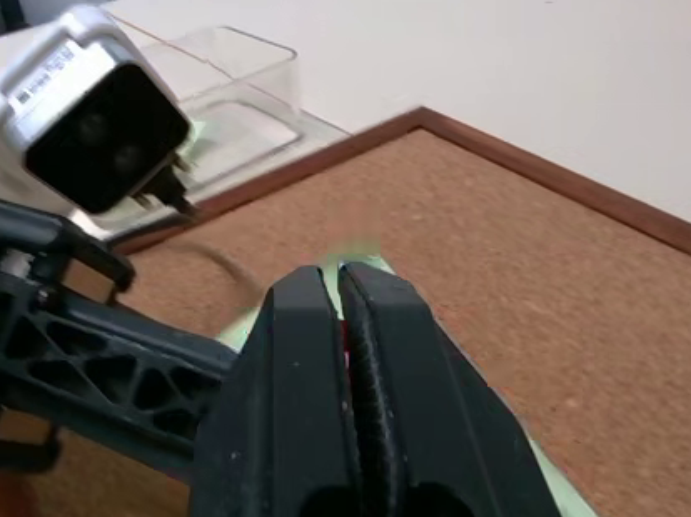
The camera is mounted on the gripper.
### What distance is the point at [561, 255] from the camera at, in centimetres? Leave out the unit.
28.5

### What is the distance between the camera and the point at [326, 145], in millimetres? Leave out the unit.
392

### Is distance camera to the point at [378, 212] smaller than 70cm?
yes

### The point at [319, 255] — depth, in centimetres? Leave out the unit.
29.6

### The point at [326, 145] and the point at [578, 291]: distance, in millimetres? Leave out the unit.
179

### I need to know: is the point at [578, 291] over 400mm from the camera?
no

